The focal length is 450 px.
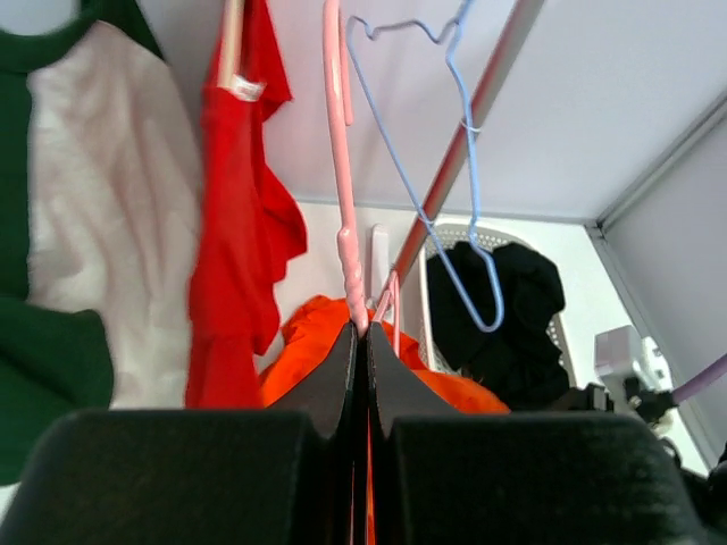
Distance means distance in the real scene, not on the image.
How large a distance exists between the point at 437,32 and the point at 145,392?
60.4cm

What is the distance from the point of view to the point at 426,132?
2.489ft

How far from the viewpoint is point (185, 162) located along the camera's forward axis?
61.1 cm

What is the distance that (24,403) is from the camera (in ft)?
1.094

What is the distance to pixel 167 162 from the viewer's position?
1.905 feet

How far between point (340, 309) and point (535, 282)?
0.300 m

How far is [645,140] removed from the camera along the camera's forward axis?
84.9 cm

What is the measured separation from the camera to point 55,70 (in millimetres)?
362

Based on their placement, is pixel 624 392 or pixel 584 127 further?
pixel 584 127

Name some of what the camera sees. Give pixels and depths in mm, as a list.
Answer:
- orange shirt [311,341]: 631 mm

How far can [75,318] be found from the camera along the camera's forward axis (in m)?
0.386

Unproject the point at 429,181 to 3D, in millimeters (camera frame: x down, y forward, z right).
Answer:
(-184, 859, 121)

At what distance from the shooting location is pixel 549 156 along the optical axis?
33.28 inches

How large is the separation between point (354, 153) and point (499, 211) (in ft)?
1.210

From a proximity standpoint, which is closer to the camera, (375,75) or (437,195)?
(437,195)

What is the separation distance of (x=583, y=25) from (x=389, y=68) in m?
0.286

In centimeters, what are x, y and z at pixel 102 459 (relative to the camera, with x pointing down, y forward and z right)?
(1.3, 3.2, -1.9)

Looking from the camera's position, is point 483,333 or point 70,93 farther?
point 483,333
